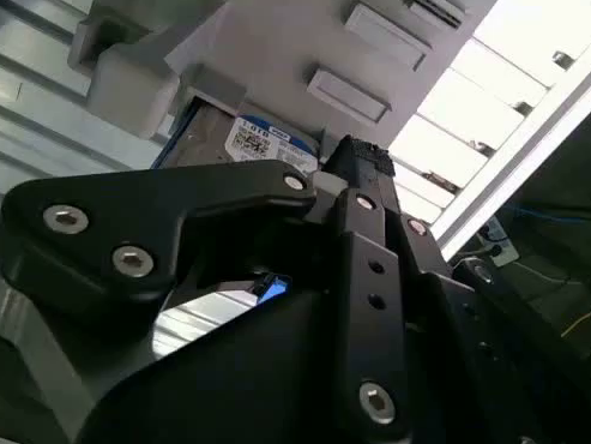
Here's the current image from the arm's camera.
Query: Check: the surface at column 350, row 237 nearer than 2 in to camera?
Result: nope
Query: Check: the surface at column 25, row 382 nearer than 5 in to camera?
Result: yep
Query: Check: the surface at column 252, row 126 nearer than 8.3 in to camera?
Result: nope
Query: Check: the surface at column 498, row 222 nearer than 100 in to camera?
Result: yep
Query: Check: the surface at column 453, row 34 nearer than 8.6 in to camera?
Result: nope
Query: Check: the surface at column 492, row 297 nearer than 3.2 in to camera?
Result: nope
